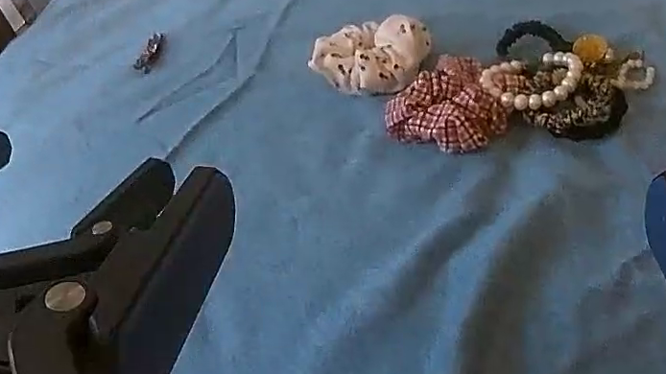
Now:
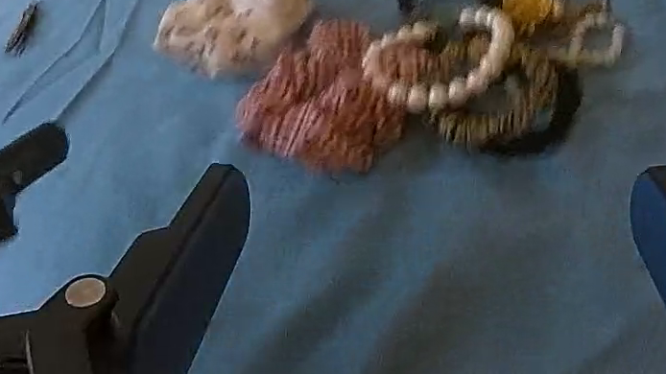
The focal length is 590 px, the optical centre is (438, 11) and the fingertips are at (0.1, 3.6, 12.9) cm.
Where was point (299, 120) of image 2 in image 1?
[440, 111]
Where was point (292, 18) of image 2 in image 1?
[419, 54]
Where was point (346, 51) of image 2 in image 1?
[466, 73]
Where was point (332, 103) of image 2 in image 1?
[463, 102]
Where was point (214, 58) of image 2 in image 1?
[365, 74]
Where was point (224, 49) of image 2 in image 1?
[373, 68]
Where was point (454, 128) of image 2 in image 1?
[545, 121]
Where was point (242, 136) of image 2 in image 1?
[389, 126]
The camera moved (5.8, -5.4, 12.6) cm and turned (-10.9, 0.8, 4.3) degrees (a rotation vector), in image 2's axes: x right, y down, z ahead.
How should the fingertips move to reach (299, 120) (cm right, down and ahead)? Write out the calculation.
Same point in image 1: (440, 111)
Lens distortion: small
Corrected for the turn = (440, 111) rotated by (10.9, -0.8, -4.3) degrees = (435, -2)
Parallax in x = 435 - 299 = 136 px
Pixels from centre = 435 - 438 = -3 px
Depth = (focal length * move right - pixels from centre * move ahead) / parallax = (590 * 5.8 - (-3) * 12.6) / 136 = (3422 - (-37.8)) / 136 = 3459.8 / 136 = 25.4 cm
Right of the camera: about -6.2 cm
Down from the camera: about 4.9 cm
From the fingertips = (right, down, depth) - fingertips = (-6.2, 4.9, 25.4) - (0.1, 3.6, 12.9) = (-6.3, 1.3, 12.5) cm
Is that point where the fingertips would close? no
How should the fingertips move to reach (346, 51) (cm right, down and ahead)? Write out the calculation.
Same point in image 1: (466, 73)
Lens distortion: small
Corrected for the turn = (466, 73) rotated by (10.9, -0.8, -4.3) degrees = (458, -41)
Parallax in x = 458 - 346 = 112 px
Pixels from centre = 458 - 438 = 20 px
Depth = (focal length * move right - pixels from centre * move ahead) / parallax = (590 * 5.8 - 20 * 12.6) / 112 = (3422 - 252) / 112 = 3170 / 112 = 28.3 cm
Right of the camera = (x - centre x) * depth / focal length = (346 - 438) * 28.3 / 590 = -4.4 cm
Down from the camera = (y - centre y) * depth / focal length = (51 - 11) * 28.3 / 590 = 1.9 cm
From the fingertips = (right, down, depth) - fingertips = (-4.4, 1.9, 28.3) - (0.1, 3.6, 12.9) = (-4.5, -1.7, 15.4) cm
Is that point where the fingertips would close? no
